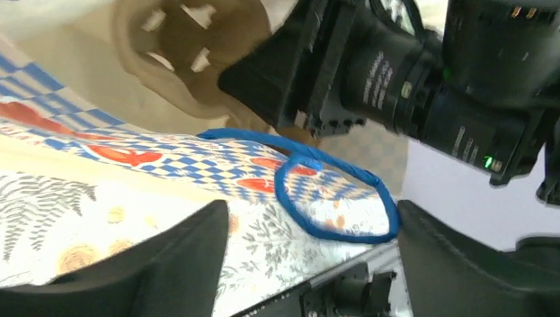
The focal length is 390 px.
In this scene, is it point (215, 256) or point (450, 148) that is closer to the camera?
point (215, 256)

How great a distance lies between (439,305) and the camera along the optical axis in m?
0.100

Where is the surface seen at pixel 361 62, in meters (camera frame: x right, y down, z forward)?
(0.048, -0.056, 0.223)

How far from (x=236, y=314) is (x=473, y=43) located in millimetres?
473

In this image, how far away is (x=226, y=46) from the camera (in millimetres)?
310

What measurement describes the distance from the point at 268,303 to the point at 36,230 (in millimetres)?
318

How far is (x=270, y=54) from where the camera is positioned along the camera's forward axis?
0.843 ft

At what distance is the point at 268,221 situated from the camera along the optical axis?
1.900 ft

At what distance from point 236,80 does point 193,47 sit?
0.186ft

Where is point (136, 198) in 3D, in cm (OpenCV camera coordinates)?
(-15.5, 4.3, 43.8)

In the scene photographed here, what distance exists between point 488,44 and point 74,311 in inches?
6.16

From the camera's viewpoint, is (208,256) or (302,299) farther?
(302,299)

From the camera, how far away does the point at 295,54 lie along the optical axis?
243 millimetres

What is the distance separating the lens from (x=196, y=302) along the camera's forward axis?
0.381 ft

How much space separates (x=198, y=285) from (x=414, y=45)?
0.565 ft

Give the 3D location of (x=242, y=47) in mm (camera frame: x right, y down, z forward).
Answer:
(-29, -87, 307)

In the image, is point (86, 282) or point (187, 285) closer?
point (86, 282)

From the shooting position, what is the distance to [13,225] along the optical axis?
35.7 cm

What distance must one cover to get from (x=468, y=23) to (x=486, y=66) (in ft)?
0.068

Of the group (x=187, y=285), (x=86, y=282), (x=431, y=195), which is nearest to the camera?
(x=86, y=282)

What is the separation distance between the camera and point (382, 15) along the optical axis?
227 mm

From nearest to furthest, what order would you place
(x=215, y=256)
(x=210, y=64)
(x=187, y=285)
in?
(x=187, y=285), (x=215, y=256), (x=210, y=64)

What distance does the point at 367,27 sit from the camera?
223 mm
